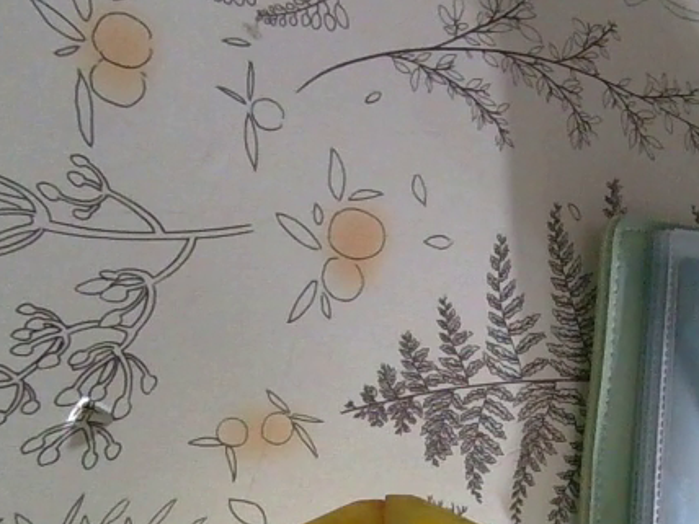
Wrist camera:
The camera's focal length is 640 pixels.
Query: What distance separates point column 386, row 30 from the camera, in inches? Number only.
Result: 5.6
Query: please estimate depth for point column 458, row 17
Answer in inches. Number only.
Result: 5.8
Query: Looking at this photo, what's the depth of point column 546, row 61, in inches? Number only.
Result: 6.1
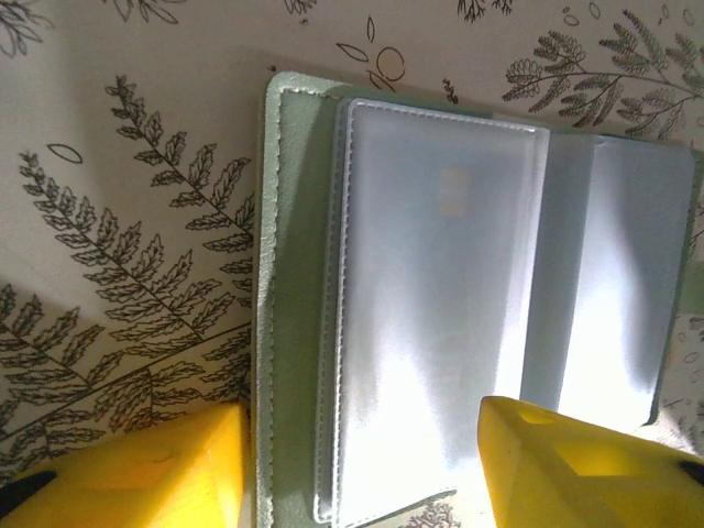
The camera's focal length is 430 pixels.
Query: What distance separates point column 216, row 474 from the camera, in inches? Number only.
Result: 2.9
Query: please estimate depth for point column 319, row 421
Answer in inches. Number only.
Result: 3.7
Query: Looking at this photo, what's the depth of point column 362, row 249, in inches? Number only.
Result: 3.5
